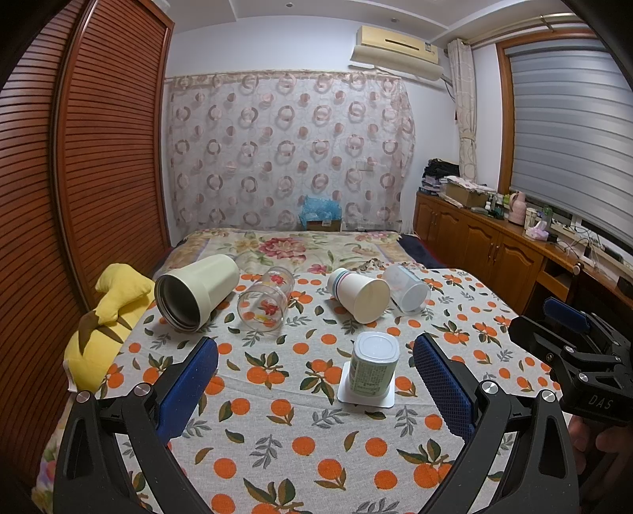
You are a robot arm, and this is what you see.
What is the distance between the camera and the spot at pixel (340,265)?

It's roughly 117.5cm from the lens.

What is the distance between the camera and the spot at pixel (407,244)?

It's roughly 145.4cm from the lens.

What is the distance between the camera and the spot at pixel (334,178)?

It's roughly 212.6cm from the lens.

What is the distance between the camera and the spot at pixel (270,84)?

It's roughly 166.6cm from the lens.

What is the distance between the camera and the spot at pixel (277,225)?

It's roughly 224.5cm from the lens.

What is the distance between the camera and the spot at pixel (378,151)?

It's roughly 202.1cm from the lens.

